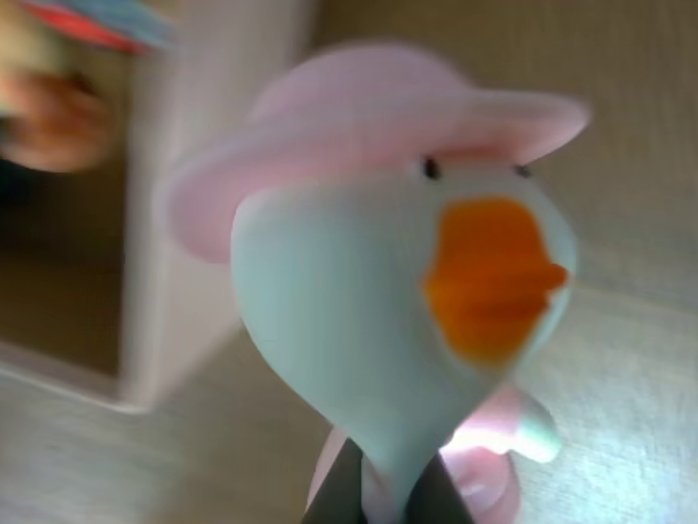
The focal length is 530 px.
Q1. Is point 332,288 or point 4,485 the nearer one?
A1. point 332,288

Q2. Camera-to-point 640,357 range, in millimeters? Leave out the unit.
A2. 241

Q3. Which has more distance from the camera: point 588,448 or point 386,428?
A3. point 588,448

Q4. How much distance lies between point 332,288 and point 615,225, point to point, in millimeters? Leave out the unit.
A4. 191

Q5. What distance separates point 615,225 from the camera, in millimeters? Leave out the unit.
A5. 227

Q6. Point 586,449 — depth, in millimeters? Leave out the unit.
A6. 261

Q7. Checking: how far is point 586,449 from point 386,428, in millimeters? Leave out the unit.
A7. 229

